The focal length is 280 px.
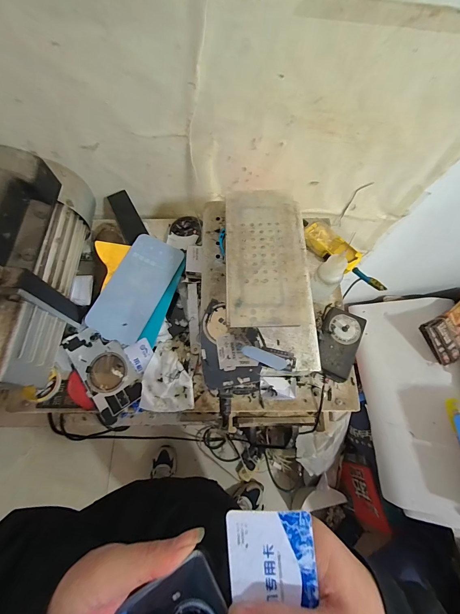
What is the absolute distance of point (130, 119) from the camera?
0.39 m

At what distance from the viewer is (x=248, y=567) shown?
0.18 m

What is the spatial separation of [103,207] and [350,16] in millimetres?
464

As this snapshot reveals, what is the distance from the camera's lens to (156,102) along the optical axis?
37.5cm

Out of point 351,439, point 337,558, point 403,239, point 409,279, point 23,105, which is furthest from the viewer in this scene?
point 351,439

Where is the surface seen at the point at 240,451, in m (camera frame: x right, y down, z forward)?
(0.047, 0.661, 1.297)

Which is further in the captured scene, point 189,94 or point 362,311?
point 362,311

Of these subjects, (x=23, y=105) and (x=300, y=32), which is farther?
(x=23, y=105)

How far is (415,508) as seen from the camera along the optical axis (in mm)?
741

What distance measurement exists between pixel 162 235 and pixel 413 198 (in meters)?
0.46

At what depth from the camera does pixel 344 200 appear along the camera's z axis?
0.53m

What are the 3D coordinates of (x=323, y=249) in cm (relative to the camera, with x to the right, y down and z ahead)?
(14.3, -8.8, 43.5)

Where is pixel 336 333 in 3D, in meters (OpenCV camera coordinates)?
(0.141, 0.035, 0.374)

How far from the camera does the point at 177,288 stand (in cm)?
42.5

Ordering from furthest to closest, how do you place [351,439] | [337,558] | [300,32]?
1. [351,439]
2. [300,32]
3. [337,558]

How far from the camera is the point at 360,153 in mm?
440

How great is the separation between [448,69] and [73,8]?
1.390 feet

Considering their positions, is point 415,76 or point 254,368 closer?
point 254,368

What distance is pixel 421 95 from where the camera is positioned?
1.193 ft

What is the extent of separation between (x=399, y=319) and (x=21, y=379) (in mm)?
936

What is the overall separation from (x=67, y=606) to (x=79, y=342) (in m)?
0.28

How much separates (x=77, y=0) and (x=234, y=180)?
0.895 feet

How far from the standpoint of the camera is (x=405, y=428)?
2.574 feet
